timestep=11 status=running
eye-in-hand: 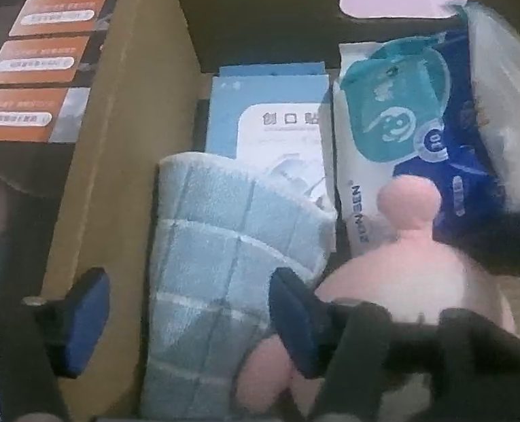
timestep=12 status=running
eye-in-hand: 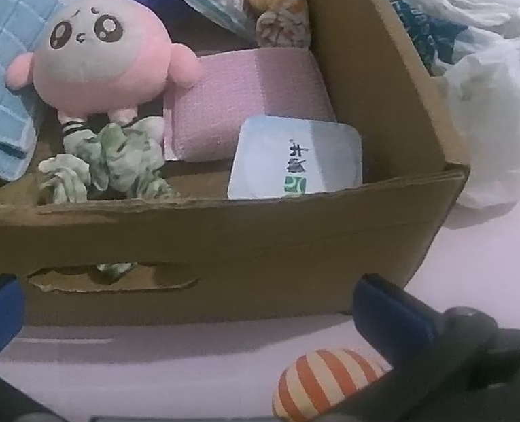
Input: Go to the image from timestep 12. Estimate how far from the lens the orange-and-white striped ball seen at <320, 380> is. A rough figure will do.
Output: 25 cm or so.
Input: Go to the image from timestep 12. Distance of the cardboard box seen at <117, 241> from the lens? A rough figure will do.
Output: I'd say 18 cm.
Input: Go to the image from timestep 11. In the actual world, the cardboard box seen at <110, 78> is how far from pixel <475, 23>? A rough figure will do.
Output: Best guess: 18 cm.
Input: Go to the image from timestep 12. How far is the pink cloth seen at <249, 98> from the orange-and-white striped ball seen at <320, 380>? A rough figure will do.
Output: Straight line: 17 cm.
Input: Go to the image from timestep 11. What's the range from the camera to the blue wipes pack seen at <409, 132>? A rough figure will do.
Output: Estimated at 23 cm.
